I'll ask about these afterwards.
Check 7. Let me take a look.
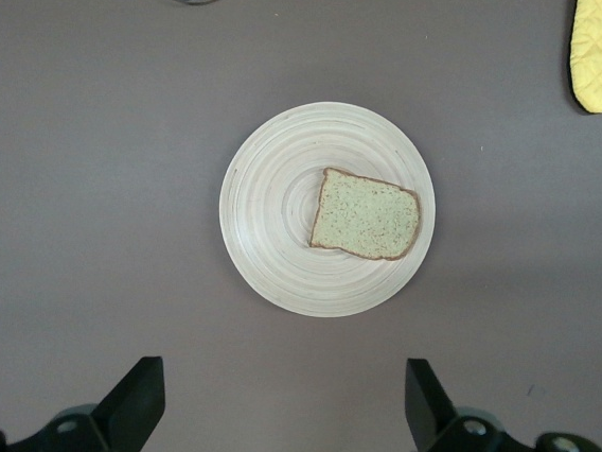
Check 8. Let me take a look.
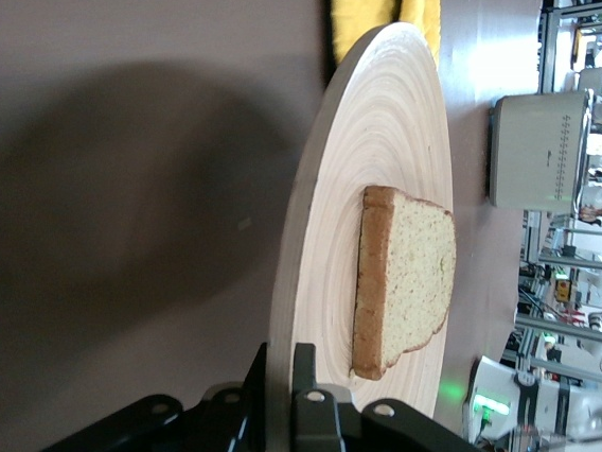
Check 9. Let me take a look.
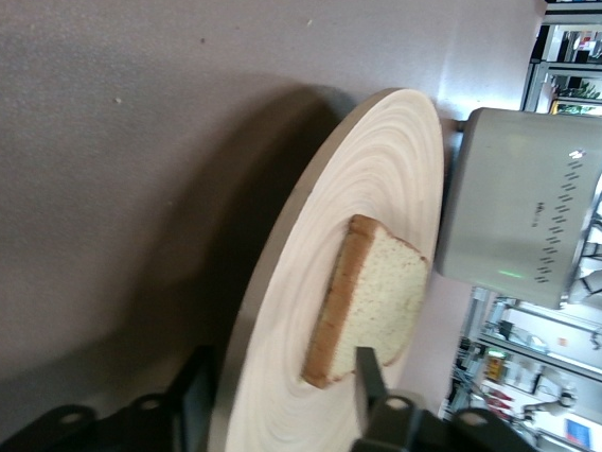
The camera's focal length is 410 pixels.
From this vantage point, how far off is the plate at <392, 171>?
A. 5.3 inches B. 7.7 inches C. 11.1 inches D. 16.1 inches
C.

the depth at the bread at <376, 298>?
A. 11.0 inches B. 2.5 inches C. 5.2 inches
A.

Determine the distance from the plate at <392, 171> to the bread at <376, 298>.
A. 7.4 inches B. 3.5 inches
B.

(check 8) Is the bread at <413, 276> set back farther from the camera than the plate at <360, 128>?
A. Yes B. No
A.

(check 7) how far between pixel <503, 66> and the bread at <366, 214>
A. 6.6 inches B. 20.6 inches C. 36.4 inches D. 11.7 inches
D.

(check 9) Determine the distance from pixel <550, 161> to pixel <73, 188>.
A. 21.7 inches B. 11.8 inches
A.

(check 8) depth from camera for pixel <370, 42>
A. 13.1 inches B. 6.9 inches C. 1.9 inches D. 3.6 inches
B.

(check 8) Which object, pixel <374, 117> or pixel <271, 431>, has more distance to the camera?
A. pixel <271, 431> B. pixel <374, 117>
B.

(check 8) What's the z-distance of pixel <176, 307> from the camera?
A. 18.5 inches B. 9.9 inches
B.

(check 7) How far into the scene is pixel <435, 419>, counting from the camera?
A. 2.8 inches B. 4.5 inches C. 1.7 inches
B.

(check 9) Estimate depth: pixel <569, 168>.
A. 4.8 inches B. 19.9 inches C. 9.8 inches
B.

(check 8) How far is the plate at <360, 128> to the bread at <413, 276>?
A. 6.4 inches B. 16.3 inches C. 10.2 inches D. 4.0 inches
D.

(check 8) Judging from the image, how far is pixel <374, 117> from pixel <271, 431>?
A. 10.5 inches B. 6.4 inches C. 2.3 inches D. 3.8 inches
B.

